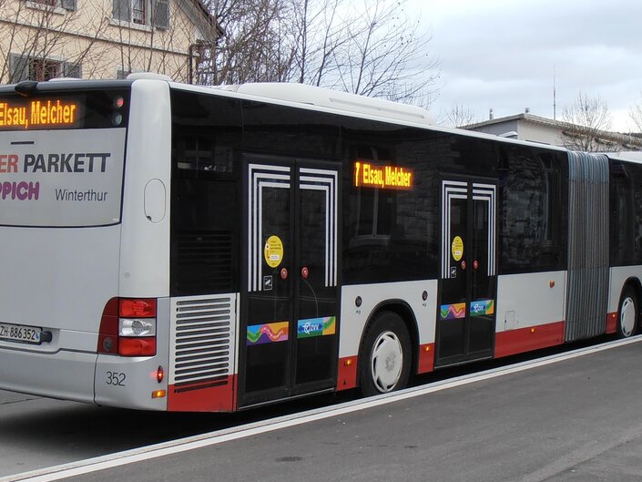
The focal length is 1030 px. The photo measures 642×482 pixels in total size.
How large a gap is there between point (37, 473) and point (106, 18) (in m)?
19.9

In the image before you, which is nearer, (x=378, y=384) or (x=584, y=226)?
(x=378, y=384)

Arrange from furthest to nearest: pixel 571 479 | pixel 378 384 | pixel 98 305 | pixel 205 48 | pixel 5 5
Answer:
pixel 205 48, pixel 5 5, pixel 378 384, pixel 98 305, pixel 571 479

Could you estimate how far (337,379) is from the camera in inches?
399

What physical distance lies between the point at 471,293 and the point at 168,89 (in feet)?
18.1

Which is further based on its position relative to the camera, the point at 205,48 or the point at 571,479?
the point at 205,48

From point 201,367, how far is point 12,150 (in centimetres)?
248

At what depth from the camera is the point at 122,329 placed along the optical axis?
318 inches

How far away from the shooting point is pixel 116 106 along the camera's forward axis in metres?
8.24

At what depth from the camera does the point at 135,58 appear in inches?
1140

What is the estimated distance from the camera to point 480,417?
9448 millimetres

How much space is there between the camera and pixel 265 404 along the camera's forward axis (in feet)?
30.9

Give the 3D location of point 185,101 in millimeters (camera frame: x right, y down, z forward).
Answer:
(-1081, -1116, 8335)

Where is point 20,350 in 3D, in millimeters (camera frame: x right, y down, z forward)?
(-2454, 892, 8717)

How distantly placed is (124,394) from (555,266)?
8.02 m

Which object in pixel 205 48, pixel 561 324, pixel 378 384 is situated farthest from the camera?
pixel 205 48

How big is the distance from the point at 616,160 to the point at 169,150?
10267mm

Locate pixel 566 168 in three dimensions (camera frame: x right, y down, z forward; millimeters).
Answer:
(3596, -1065, 14881)

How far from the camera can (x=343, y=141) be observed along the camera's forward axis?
1011 cm

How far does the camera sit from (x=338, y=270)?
32.8 feet

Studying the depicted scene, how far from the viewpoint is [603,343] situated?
644 inches

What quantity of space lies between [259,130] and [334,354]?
239 centimetres

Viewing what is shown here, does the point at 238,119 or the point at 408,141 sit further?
the point at 408,141
